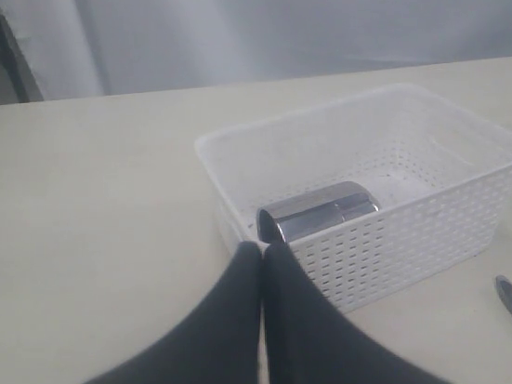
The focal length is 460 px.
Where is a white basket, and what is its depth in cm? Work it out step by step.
Pixel: (439, 167)
Edges: (351, 97), (402, 287)
Apparent size = sqrt((402 - 351)^2 + (287 - 97)^2) = 197 px
Physical size ≈ 16.9 cm
Distance from the camera = focal length * physical size / apparent size = 460 * 16.9 / 197 = 39.5 cm
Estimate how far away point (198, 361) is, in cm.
6.2
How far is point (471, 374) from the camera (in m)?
0.285
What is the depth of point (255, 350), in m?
0.065
